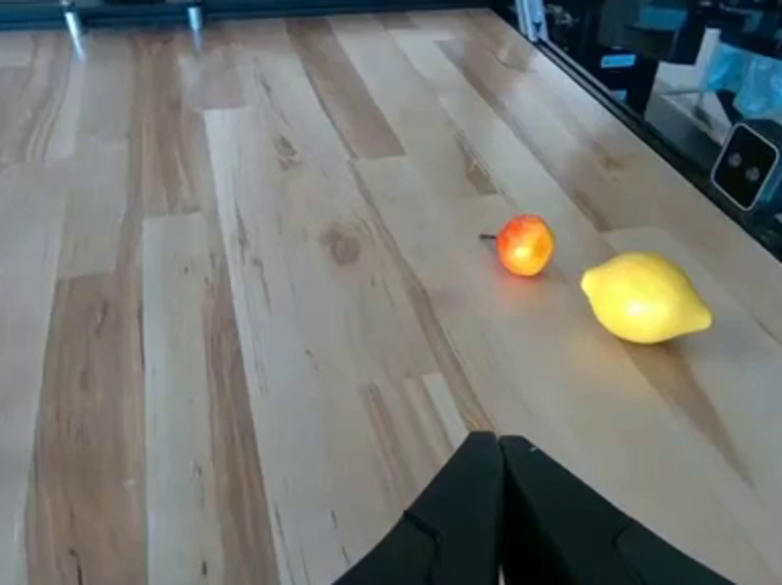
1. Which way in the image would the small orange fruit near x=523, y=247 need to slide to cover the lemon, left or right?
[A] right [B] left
A
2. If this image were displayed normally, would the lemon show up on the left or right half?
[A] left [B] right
B
